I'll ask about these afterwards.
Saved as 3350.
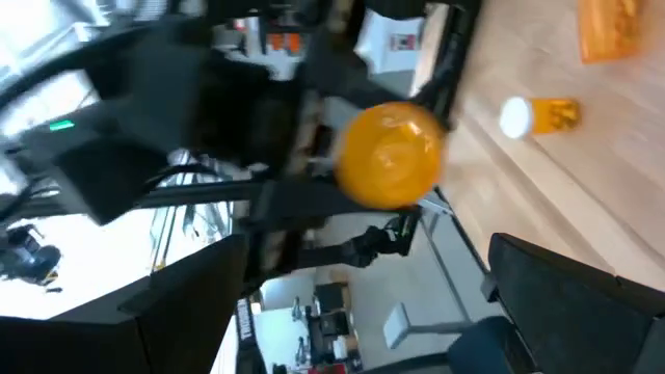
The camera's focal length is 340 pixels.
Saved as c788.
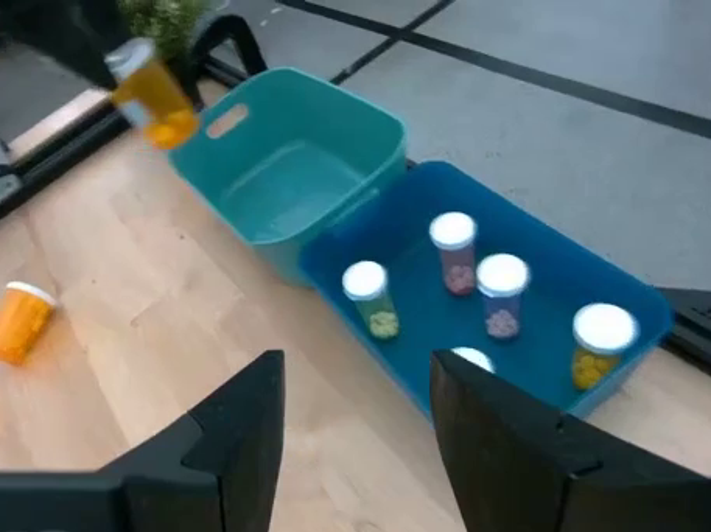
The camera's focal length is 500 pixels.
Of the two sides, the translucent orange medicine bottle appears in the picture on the left.
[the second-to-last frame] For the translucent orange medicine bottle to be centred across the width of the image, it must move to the left.
